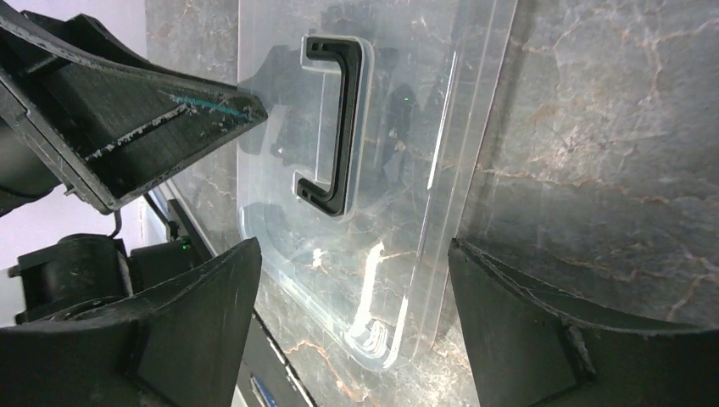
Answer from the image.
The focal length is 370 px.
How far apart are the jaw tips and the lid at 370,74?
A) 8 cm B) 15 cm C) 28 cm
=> A
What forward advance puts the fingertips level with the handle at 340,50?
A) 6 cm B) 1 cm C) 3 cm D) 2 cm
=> A
